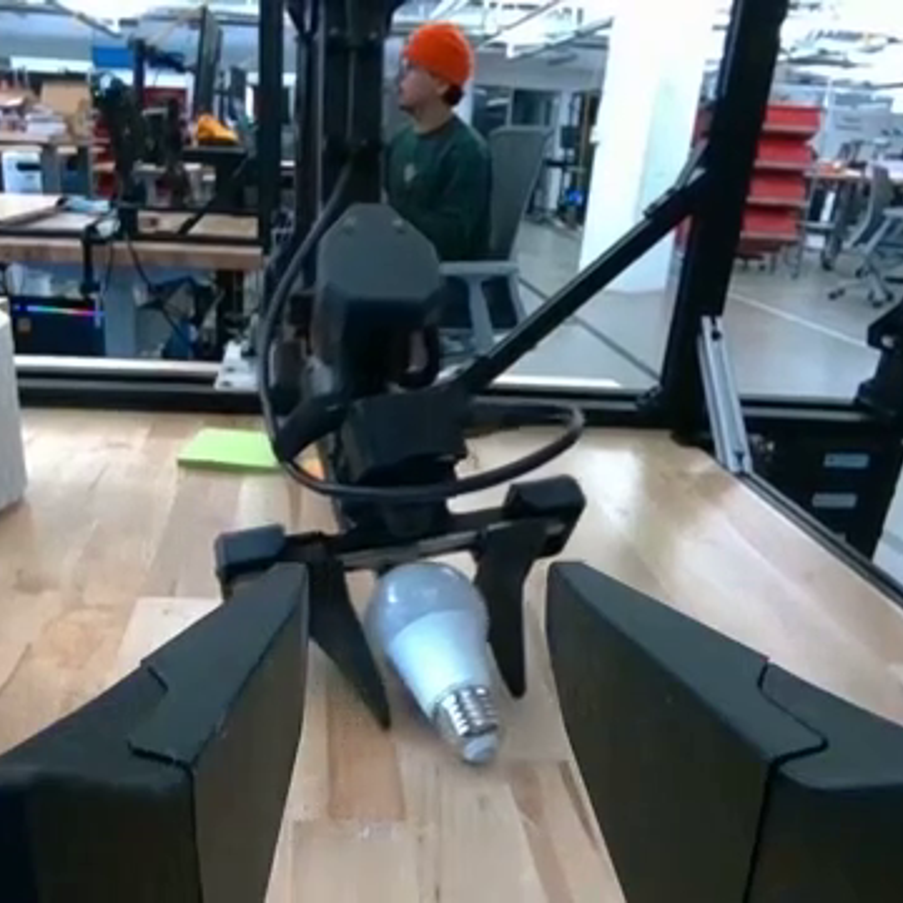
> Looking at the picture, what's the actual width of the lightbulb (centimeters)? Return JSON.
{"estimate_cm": 4.0}
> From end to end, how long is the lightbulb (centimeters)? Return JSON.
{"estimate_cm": 7.8}
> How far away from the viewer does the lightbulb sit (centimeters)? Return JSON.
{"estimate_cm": 35.4}
